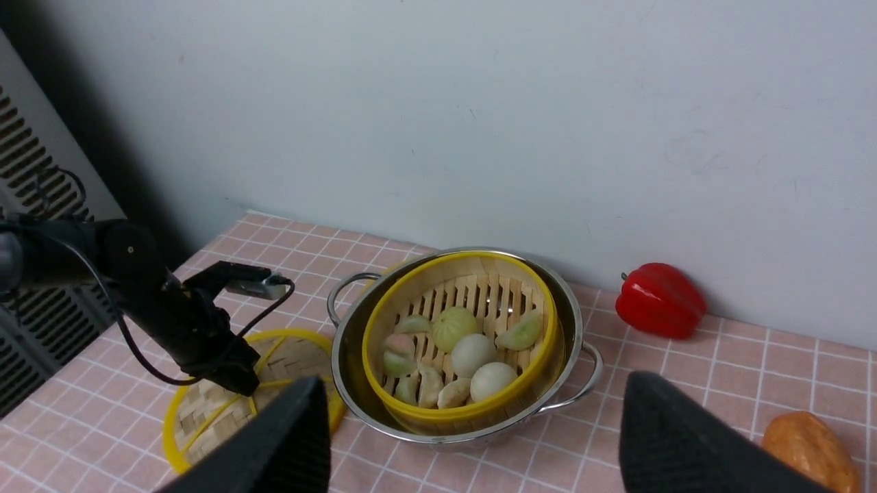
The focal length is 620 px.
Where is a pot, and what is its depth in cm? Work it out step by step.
Pixel: (357, 394)
Endpoints: (335, 384), (581, 317)
Span in pixels = sqrt((581 - 335)**2 + (384 - 317)**2) = 255 px
Actual span ~ 27.5 cm
Distance = focal length * actual span / span in pixels = 620 * 27.5 / 255 = 66.9 cm
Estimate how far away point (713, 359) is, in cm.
67.7
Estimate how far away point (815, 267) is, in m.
0.621
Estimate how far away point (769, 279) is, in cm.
65.9
